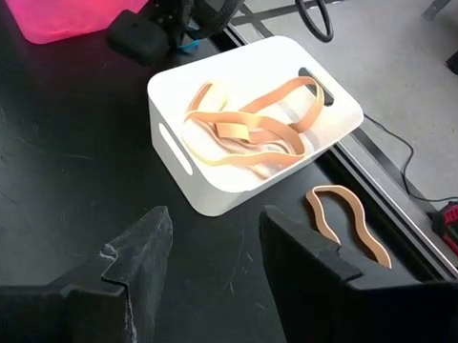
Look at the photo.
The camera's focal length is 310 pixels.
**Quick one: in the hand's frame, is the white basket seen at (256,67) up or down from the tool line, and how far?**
up 41 mm

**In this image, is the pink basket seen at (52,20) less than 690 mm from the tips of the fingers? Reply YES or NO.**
YES

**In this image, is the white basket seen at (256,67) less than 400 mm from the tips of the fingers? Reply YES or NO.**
YES

